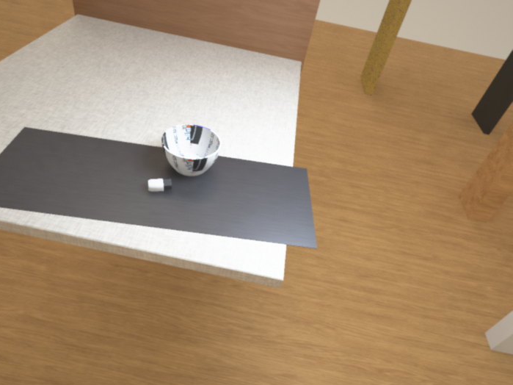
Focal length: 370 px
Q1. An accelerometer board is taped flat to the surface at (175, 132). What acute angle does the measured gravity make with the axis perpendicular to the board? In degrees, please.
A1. 80°

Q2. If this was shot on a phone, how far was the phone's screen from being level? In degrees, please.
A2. 49°

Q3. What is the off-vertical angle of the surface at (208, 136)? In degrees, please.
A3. 12°

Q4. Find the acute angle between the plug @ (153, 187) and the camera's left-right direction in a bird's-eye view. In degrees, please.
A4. 14°

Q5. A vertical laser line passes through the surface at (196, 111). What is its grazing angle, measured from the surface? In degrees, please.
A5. 90°

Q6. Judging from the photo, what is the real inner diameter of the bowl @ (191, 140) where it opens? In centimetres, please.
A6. 12.2 centimetres

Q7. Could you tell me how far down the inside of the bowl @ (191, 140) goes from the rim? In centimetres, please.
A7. 6.3 centimetres

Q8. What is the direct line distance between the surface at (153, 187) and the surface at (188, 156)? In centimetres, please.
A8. 14.0 centimetres

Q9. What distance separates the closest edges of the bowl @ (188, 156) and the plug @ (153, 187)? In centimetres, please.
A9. 2.9 centimetres

